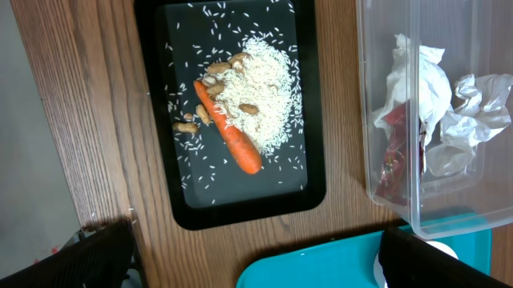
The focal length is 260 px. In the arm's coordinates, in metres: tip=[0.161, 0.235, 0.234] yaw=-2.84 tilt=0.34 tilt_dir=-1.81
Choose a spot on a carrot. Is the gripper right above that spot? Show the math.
Carrot: at (244, 153)
Where the gripper would land: (222, 140)
Gap right in the picture ≈ 0.025 m
Gap up in the picture ≈ -0.012 m
Picture right, in the arm's axes = (cos(yaw), sin(yaw)) = (cos(-2.84), sin(-2.84)) = (-0.955, -0.297)
Picture up, in the arm's axes = (-sin(yaw), cos(yaw)) = (0.297, -0.955)
Move = gap right · picture right + gap up · picture up = 0.025 · (-0.955, -0.297) + (-0.012) · (0.297, -0.955) = (-0.027, 0.004) m
New position = tip + move = (0.161, 0.235) + (-0.027, 0.004) = (0.134, 0.239) m
Length of the move = √((-0.027)² + 0.004²) = 0.027 m
Lined up (within 0.02 m)? 0.027 ≥ 0.02, so no
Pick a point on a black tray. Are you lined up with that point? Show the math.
Black tray: at (243, 197)
Where the gripper would land: (222, 140)
Gap right in the picture ≈ 0.026 m
Gap up in the picture ≈ -0.076 m
Picture right, in the arm's axes = (cos(yaw), sin(yaw)) = (cos(-2.84), sin(-2.84)) = (-0.955, -0.297)
Picture up, in the arm's axes = (-sin(yaw), cos(yaw)) = (0.297, -0.955)
Move = gap right · picture right + gap up · picture up = 0.026 · (-0.955, -0.297) + (-0.076) · (0.297, -0.955) = (-0.047, 0.065) m
New position = tip + move = (0.161, 0.235) + (-0.047, 0.065) = (0.114, 0.300) m
Length of the move = √((-0.047)² + 0.065²) = 0.080 m
Lined up (within 0.02 m)? 0.080 ≥ 0.02, so no
